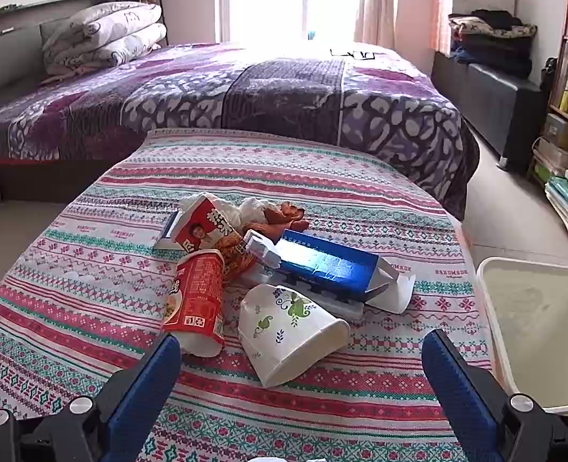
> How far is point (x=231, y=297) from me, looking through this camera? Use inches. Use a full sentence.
From where the picture was taken, point (x=231, y=297) is about 12.9 in away.
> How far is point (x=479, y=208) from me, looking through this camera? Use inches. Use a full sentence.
From where the picture was taken, point (x=479, y=208) is about 37.6 in away.
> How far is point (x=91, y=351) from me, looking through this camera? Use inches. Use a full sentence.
From where the picture was taken, point (x=91, y=351) is about 10.5 in away.
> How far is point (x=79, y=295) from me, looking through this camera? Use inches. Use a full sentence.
From where the picture was taken, point (x=79, y=295) is about 12.7 in away.
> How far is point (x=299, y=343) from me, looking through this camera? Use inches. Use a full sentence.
From where the picture was taken, point (x=299, y=343) is about 9.4 in away.
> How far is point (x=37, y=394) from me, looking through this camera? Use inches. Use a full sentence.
From where the picture was taken, point (x=37, y=394) is about 8.6 in away.
